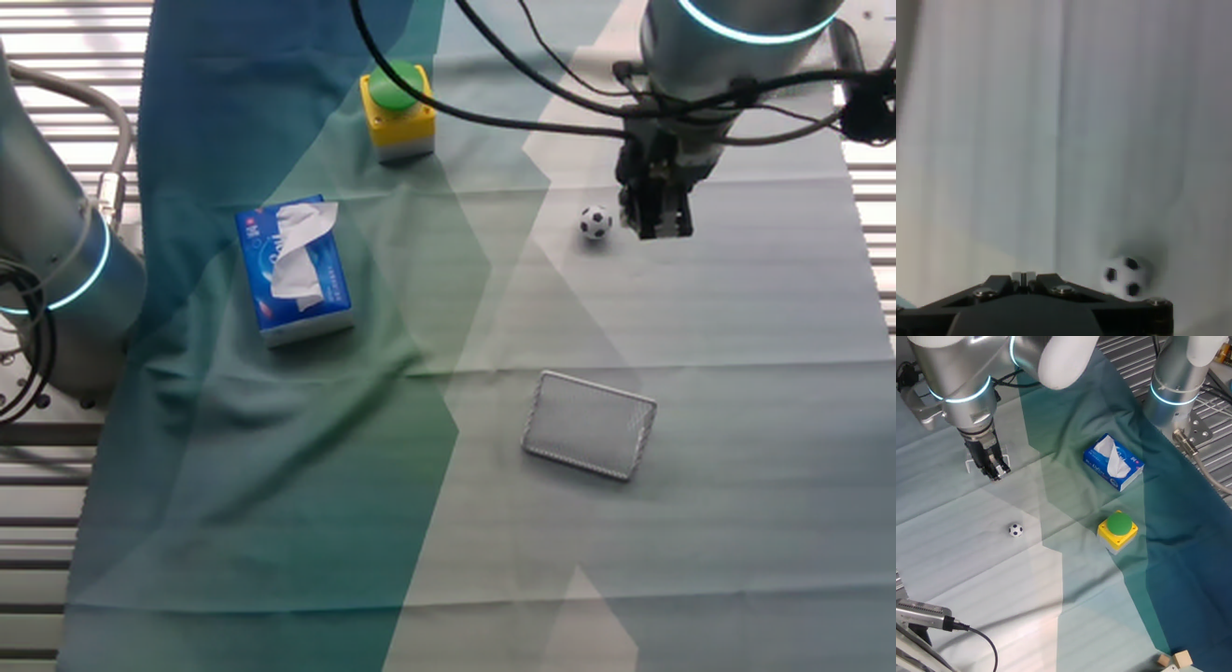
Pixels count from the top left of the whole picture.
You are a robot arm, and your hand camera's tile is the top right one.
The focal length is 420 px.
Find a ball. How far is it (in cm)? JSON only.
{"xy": [1124, 276], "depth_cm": 30.0}
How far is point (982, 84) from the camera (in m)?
0.331
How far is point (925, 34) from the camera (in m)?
0.331
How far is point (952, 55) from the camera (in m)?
0.331
